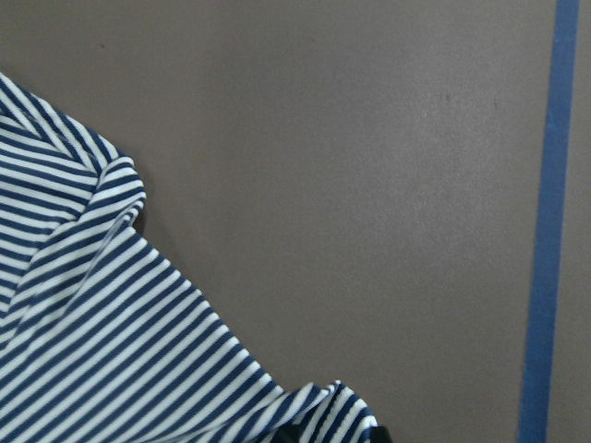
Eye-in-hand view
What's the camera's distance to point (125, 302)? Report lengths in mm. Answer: 170 mm
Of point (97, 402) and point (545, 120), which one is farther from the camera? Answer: Point (545, 120)
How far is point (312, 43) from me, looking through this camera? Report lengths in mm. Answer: 207 mm
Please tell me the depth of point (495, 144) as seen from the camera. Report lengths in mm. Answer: 187 mm
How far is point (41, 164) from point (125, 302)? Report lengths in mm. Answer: 78 mm
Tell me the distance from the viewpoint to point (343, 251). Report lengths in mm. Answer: 177 mm
